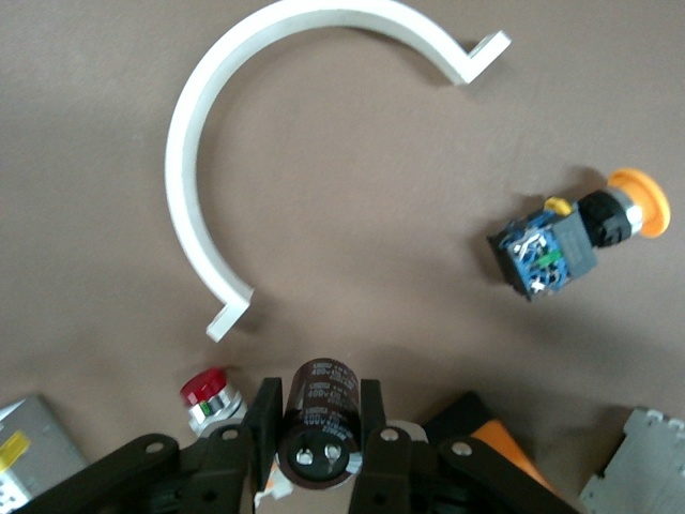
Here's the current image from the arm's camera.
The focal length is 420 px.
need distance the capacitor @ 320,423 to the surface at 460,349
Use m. 0.131 m
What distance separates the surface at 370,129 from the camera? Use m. 0.208 m
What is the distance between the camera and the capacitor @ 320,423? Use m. 0.130 m
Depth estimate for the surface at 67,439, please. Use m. 0.232 m
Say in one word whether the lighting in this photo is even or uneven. Uneven
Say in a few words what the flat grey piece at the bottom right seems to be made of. Grey metal, by the look
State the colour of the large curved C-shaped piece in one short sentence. The curved piece is white.
